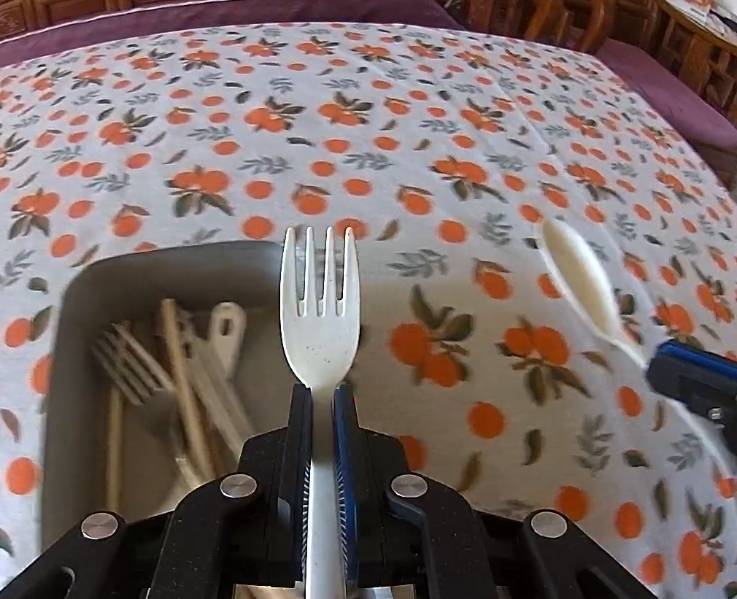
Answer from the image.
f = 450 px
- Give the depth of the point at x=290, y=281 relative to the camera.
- 5.8 in
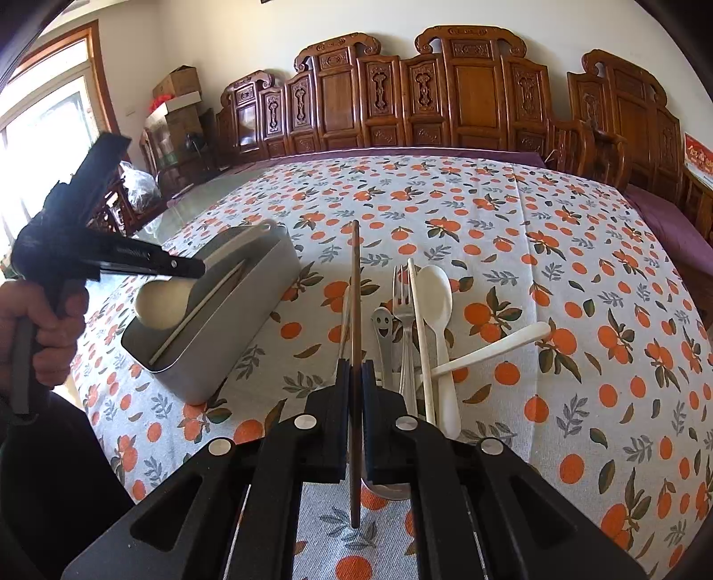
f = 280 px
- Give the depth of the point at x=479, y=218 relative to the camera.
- 13.4 in
